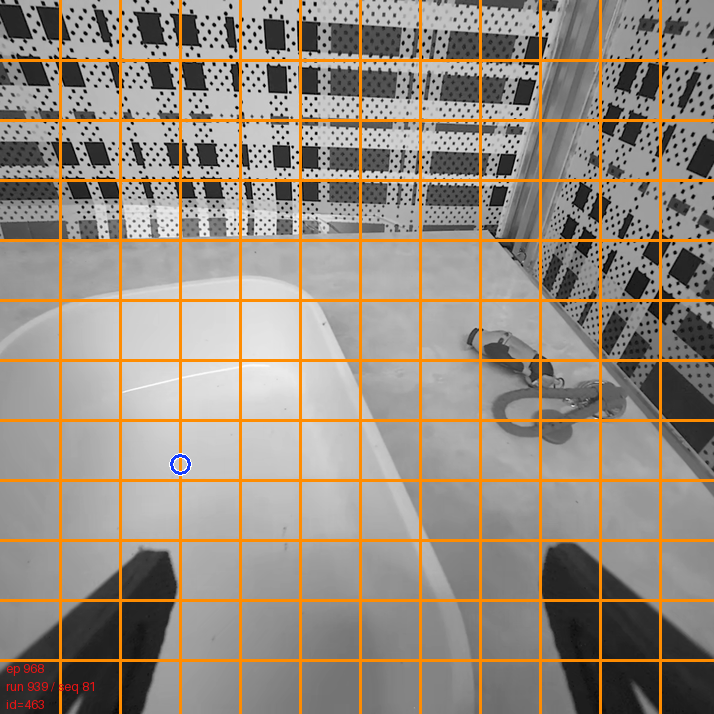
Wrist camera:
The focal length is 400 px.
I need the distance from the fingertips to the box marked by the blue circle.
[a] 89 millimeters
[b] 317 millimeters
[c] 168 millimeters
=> c
